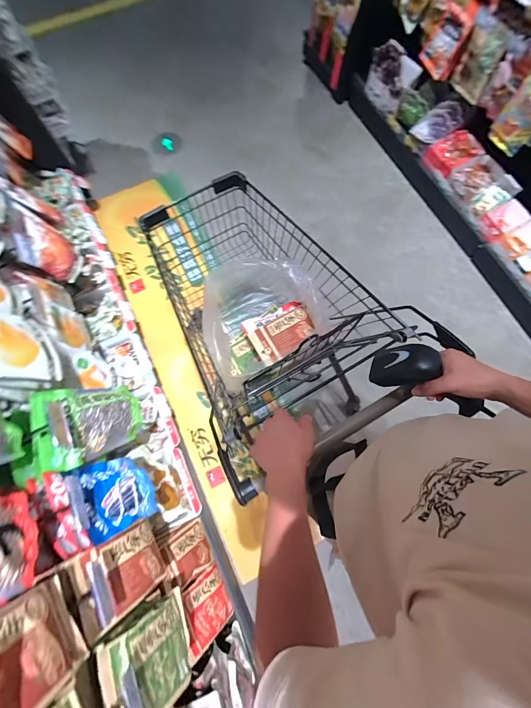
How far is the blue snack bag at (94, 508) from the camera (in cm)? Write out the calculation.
Edge pixels: (44, 529), (153, 484)
Physical size ≈ 27.5 cm
Size in the image = √((153 − 44)² + (529 − 484)²) = 118 px
Focal length ≈ 310 px
Depth = focal length × physical size ÷ size in the image = 310 × 27.5 ÷ 118 = 72.2 cm
